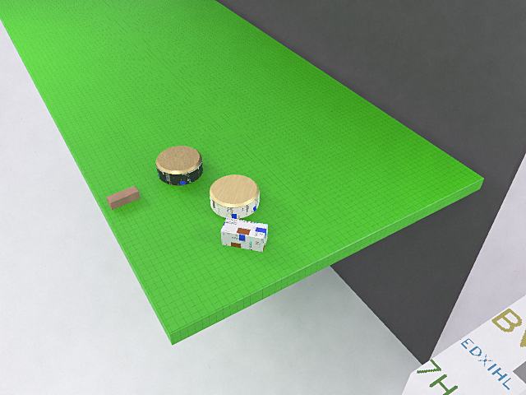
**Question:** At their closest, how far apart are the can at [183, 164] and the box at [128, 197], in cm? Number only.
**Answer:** 5

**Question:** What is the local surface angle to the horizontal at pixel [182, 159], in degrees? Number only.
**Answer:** 0

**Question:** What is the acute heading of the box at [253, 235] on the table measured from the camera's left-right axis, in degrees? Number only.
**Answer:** 13

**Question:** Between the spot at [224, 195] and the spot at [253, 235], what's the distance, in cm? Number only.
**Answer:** 10

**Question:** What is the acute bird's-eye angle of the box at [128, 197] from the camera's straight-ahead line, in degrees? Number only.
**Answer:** 54

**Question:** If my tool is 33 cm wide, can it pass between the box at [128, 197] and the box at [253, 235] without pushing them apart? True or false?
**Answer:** False.

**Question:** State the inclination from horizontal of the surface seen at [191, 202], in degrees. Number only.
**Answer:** 0

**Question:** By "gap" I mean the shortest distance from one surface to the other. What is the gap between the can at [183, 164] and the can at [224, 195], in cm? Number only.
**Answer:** 5

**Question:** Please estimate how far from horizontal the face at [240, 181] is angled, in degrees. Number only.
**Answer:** 0

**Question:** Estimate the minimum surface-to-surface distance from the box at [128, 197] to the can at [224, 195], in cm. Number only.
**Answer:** 13

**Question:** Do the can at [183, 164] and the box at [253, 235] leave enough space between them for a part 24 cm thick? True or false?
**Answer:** False.

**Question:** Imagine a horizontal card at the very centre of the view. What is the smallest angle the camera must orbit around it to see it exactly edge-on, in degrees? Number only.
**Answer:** 42

